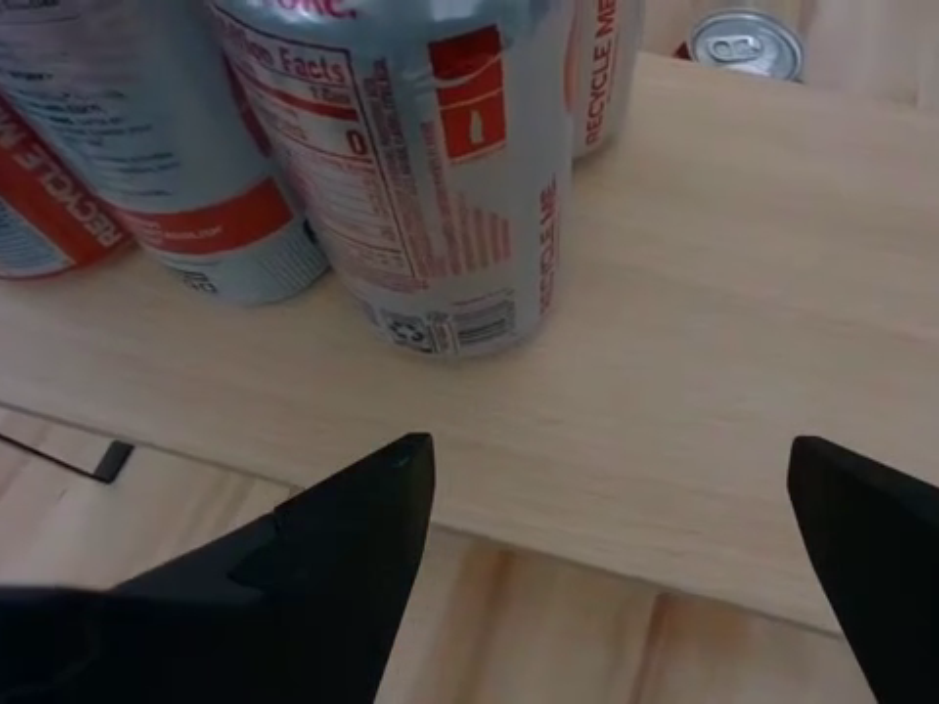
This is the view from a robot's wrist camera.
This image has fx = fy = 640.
Right or left: which way to slide the gripper toward the silver can near (744, 42)? right
left/right distance from the fingertips to the red can near (22, 223)
Report lengths in inches. left: 6.1 inches
Quick check: fingertips to the silver can near (744, 42), along the approach axis, how far? Report lengths in inches. 9.0 inches
What's the spacing between the jaw tips and the white can near (597, 118)? Report lengths in inches. 5.3 inches
